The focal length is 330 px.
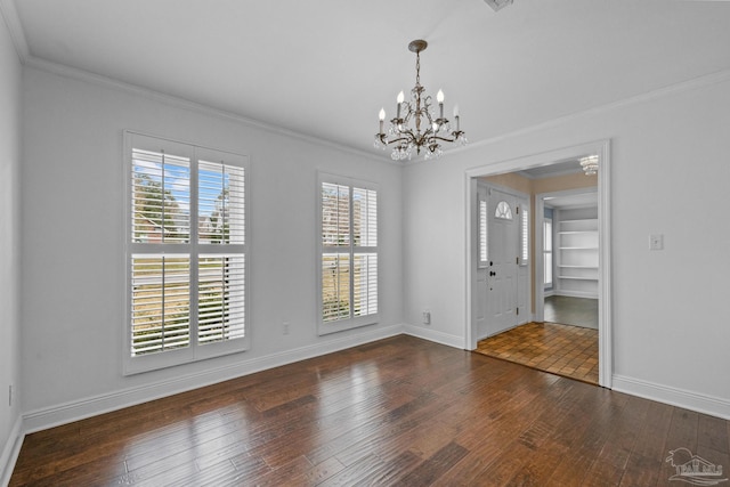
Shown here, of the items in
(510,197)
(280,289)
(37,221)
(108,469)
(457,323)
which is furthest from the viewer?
(510,197)

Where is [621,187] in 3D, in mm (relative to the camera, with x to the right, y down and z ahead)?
(2394, -522, 3129)

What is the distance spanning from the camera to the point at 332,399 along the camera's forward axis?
9.66 ft

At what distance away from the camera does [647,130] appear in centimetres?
298

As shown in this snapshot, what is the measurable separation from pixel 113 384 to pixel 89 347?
37cm

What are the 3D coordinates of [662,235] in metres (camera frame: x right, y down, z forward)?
(2.58, -0.07, 2.90)

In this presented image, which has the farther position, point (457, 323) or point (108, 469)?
point (457, 323)

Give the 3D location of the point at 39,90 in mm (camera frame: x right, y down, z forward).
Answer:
(-2411, -1132, 2479)

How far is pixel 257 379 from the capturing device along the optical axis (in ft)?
11.2

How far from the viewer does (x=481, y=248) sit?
4.79 meters

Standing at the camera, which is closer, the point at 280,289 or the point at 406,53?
the point at 406,53

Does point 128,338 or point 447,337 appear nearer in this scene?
point 128,338

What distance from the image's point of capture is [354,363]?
3.87 metres

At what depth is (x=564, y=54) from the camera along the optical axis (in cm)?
238

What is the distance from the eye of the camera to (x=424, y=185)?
16.2 ft

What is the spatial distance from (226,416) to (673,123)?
4.43m

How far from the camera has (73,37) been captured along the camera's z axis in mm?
2209

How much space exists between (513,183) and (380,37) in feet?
13.5

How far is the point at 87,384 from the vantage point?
264 cm

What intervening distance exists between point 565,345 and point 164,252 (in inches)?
195

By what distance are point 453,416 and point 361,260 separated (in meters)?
2.39

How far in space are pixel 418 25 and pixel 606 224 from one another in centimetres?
254

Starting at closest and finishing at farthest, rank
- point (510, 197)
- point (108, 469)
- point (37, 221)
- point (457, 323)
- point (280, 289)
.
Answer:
point (108, 469)
point (37, 221)
point (280, 289)
point (457, 323)
point (510, 197)
